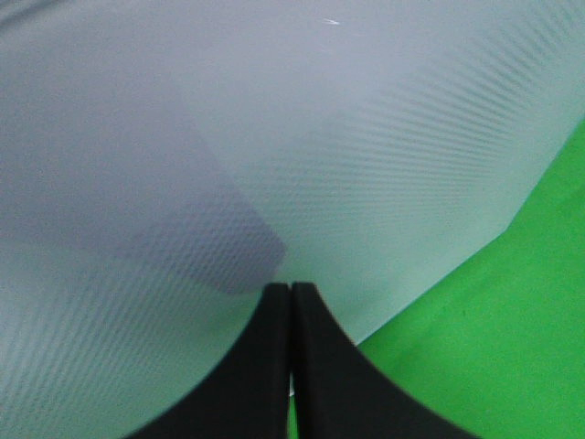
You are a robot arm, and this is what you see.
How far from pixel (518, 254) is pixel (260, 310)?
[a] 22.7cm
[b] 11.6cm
[a]
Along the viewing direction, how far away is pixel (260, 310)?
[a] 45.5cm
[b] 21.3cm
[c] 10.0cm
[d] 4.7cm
[c]
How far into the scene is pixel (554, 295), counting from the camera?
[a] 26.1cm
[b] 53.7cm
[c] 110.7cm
[a]
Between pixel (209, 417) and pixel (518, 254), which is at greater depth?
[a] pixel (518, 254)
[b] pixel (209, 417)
[a]
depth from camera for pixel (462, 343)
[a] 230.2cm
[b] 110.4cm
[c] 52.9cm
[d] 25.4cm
[d]
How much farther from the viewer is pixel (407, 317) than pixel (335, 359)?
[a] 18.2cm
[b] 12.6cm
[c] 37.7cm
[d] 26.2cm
[a]
